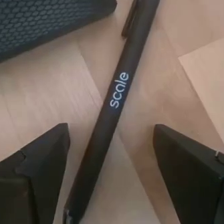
the slim matte black pen at x=113, y=103 camera depth:
10 centimeters.
